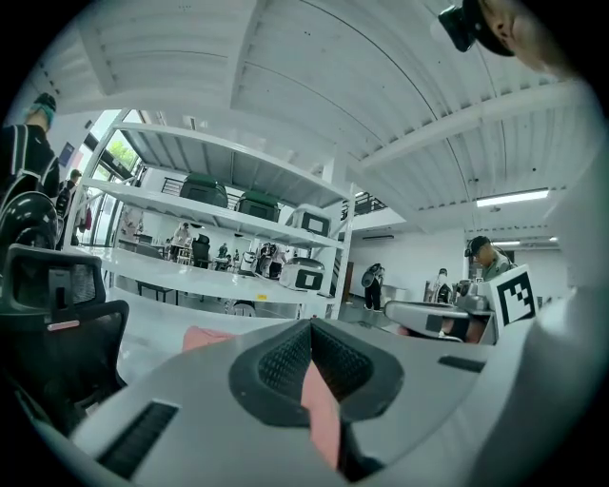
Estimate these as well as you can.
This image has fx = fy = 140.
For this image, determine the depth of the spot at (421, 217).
291.5cm, roughly.

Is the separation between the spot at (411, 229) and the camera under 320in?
yes

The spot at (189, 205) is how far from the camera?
Roughly 60.9cm from the viewpoint.

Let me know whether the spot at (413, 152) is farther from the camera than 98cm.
yes

